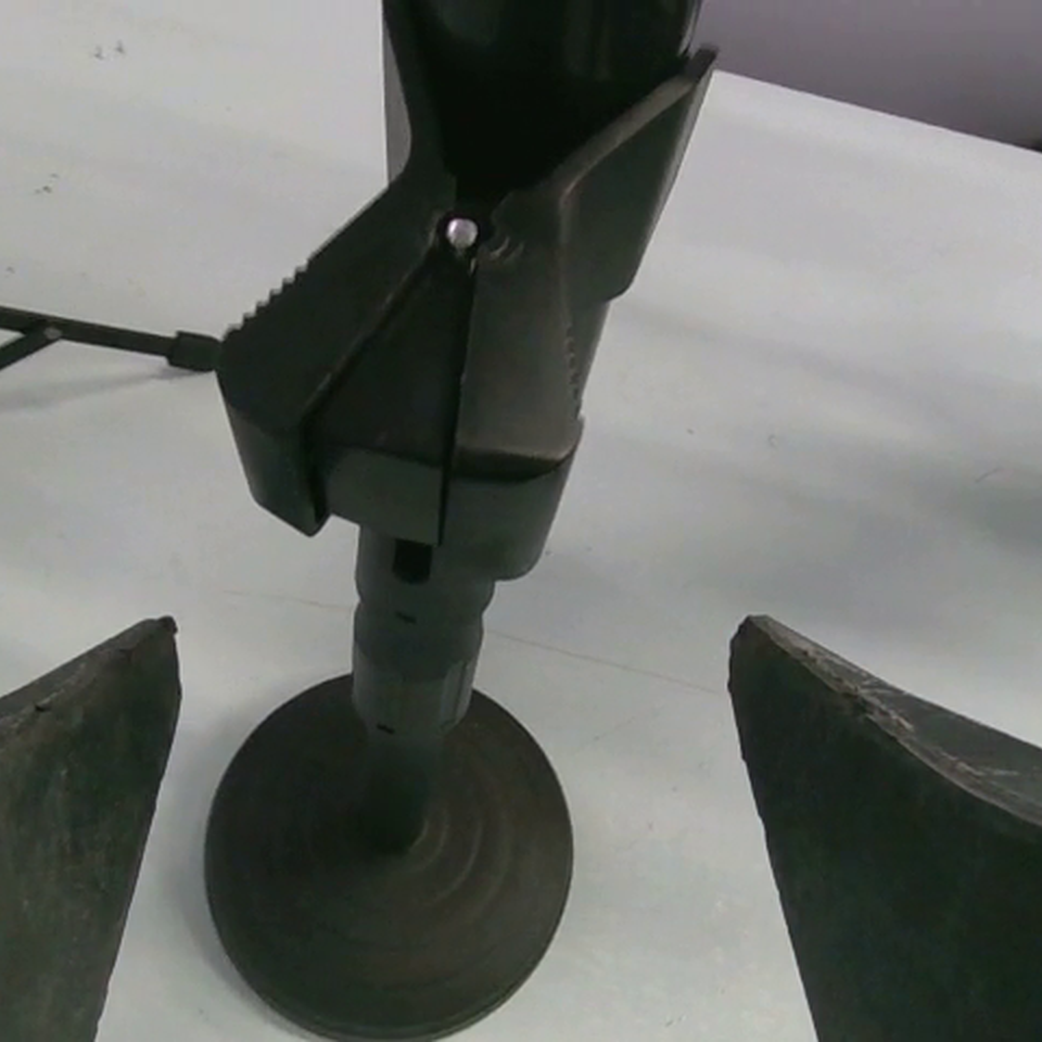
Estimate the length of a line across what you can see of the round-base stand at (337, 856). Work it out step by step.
True size ≈ 10.7 cm
Endpoints: (208, 838), (566, 889)
Size in pixels = √((566 − 208)² + (889 − 838)²) = 362 px
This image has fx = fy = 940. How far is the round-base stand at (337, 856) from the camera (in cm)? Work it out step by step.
Depth = focal length × true size ÷ size in pixels = 940 × 10.7 ÷ 362 = 27.8 cm
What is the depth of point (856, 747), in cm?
10.3
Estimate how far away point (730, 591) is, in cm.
35.3
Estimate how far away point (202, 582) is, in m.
0.333
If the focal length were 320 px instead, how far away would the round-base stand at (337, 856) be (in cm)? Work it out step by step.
Depth = focal length × true size ÷ size in pixels = 320 × 10.7 ÷ 362 = 9.5 cm
